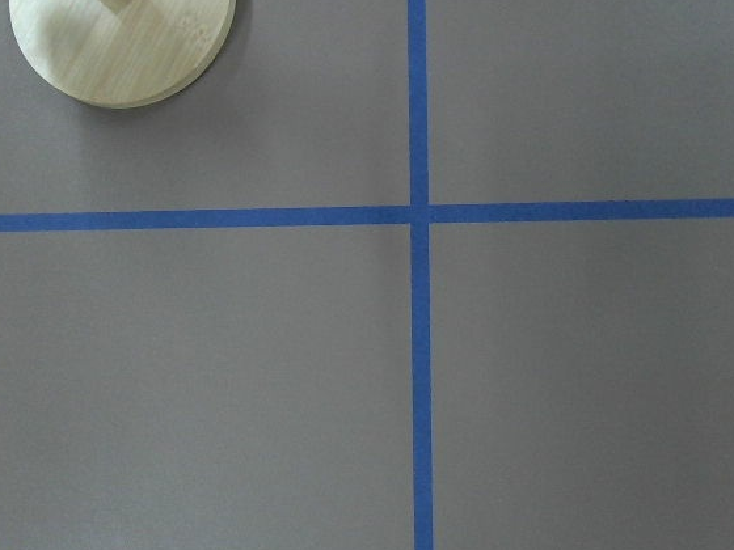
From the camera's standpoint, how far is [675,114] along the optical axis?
12.49 inches

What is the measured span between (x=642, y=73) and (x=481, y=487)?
0.769 feet

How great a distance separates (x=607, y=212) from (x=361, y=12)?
17.2 cm

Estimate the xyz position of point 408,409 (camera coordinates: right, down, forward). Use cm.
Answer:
(2.2, 7.2, 32.3)

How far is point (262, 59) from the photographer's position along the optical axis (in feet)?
1.122

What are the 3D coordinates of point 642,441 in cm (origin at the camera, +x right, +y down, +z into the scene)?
(14.3, 8.6, 30.9)

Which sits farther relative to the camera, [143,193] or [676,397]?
[143,193]

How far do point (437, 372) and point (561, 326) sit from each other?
70 millimetres

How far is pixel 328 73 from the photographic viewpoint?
33.8 cm

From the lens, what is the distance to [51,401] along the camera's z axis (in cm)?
34.3

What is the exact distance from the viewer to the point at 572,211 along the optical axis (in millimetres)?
320

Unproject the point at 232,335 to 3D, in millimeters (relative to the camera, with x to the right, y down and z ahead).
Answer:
(-73, 33, 334)

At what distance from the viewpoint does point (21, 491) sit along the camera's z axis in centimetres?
34.2

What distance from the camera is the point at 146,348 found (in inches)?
13.35

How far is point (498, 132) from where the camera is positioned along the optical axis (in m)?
0.326

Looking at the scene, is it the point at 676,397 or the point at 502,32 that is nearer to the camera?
the point at 676,397

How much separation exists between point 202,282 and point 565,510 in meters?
0.228

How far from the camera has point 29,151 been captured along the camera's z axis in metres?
0.353

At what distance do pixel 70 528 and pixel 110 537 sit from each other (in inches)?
0.94

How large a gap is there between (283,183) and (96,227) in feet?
0.356

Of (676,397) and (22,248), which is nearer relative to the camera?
(676,397)
